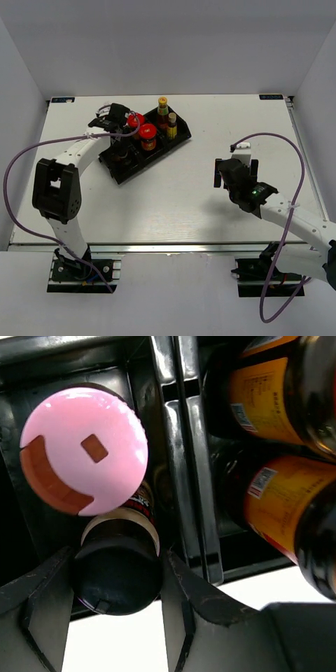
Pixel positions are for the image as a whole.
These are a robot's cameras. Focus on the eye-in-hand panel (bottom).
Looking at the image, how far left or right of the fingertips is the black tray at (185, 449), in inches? 1.3 in to the right
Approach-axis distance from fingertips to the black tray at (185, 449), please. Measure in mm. 36 mm
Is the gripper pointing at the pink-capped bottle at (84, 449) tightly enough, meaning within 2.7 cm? no
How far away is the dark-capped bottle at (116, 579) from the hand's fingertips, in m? 0.028 m
